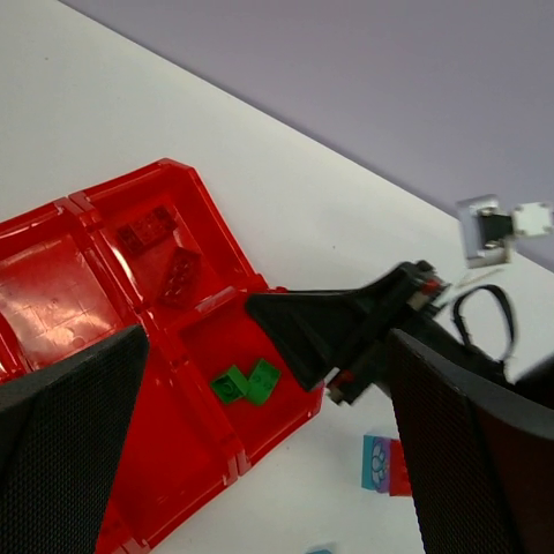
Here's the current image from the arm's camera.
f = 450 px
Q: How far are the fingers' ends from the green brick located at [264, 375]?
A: The fingertips are 383 millimetres from the green brick located at [264, 375].
